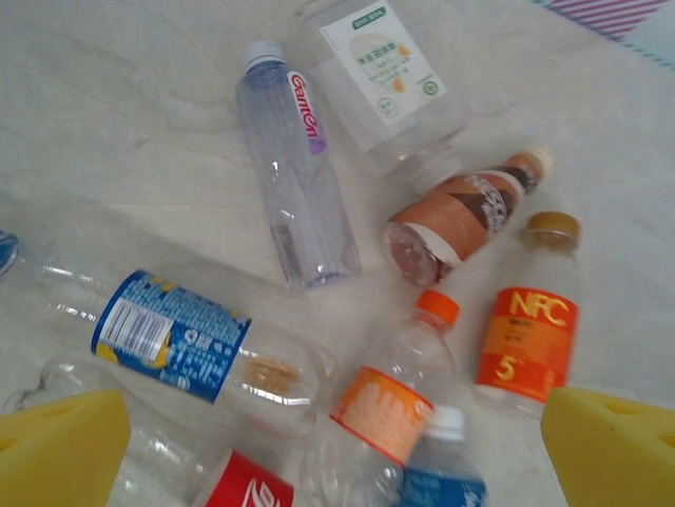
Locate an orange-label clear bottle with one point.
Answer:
(385,407)

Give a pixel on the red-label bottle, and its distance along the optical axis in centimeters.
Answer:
(243, 488), 23.0 centimeters

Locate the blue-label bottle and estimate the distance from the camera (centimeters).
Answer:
[173,335], 23.1 centimeters

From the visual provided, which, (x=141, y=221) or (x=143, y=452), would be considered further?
(x=141, y=221)

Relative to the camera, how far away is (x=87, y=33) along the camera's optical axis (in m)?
0.31

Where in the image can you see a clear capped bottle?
[295,180]

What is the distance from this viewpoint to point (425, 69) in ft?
1.00

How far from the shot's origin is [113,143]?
30.3 cm

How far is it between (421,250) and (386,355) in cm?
7.2

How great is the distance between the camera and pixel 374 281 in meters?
0.32

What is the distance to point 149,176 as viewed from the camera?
30.4 cm

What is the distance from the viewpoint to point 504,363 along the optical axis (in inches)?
11.01

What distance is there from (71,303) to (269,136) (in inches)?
6.31

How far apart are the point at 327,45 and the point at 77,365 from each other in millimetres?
265

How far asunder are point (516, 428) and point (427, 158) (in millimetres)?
222

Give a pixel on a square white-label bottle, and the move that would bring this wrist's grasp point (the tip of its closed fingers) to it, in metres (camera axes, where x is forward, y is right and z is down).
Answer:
(385, 74), offset (0.208, 0.039, -0.166)

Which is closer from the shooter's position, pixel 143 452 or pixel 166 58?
pixel 143 452

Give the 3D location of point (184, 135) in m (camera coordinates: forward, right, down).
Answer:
(0.315, -0.112, -0.091)

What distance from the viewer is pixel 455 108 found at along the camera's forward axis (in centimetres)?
30.7

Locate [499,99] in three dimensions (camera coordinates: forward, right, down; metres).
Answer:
(0.380, 0.155, -0.143)

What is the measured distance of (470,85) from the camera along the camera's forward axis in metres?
0.38

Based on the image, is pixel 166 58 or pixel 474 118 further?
pixel 474 118
